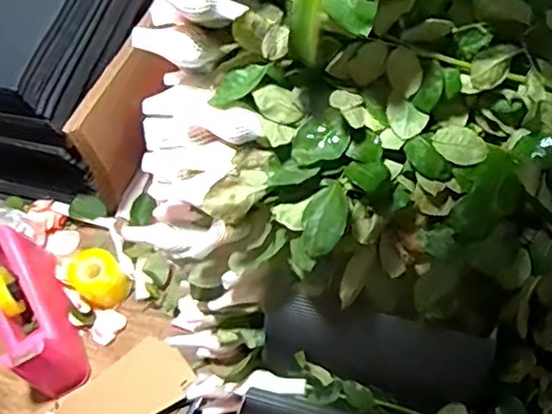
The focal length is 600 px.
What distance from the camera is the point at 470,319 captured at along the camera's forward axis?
0.528 meters

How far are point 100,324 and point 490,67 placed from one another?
590 mm

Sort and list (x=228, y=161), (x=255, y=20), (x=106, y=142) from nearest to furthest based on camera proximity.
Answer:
(x=255, y=20), (x=228, y=161), (x=106, y=142)

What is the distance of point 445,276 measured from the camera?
0.476 m

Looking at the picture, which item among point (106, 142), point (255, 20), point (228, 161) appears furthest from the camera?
point (106, 142)

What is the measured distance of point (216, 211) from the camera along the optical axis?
48.2 cm

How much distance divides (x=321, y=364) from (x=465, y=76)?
0.298 metres

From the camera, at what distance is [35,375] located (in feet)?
2.378

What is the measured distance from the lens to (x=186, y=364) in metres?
0.768

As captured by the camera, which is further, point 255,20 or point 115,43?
point 115,43

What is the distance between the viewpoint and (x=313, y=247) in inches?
18.44

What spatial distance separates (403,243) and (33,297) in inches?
19.28

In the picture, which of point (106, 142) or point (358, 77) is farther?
point (106, 142)

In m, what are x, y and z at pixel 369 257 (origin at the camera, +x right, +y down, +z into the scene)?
(0.079, 0.043, 0.502)

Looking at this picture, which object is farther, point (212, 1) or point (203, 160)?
point (203, 160)

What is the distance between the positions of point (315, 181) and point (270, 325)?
0.159 metres

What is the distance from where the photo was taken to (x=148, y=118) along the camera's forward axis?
21.66 inches

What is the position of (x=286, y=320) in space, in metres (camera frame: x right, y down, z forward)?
(0.011, 0.106, 0.556)

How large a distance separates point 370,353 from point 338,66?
27.1cm

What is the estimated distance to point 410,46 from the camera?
46.9cm

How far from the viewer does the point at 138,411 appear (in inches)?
29.56

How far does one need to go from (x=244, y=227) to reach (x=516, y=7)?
0.278m

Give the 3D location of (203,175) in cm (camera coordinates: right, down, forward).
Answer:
(-6.0, -2.7, 52.2)
